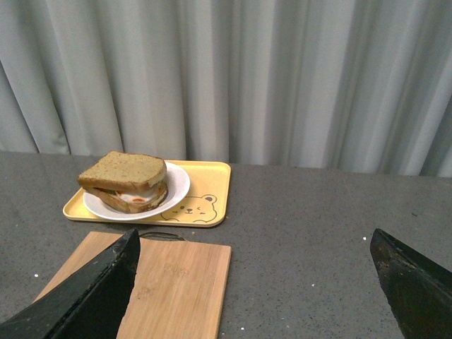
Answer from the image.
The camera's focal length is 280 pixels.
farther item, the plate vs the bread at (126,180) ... plate
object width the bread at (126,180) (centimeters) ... 16
